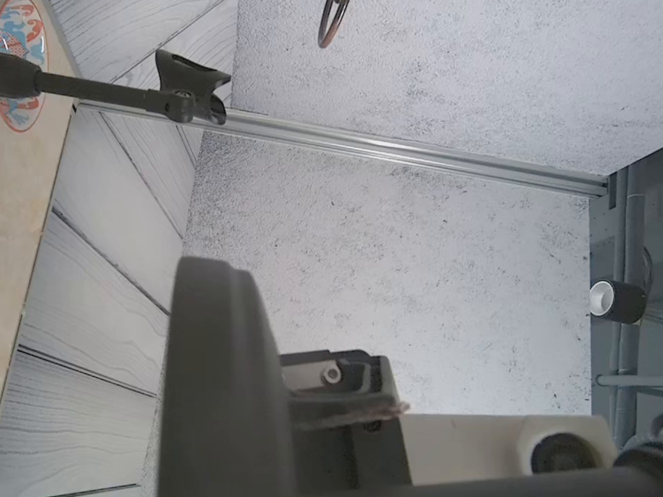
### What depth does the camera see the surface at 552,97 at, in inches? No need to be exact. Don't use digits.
Thirty-two inches.

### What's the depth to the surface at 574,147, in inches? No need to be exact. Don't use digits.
Thirty-seven inches.

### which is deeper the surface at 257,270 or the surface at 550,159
The surface at 550,159.

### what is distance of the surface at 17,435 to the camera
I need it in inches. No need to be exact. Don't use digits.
Twenty-six inches.

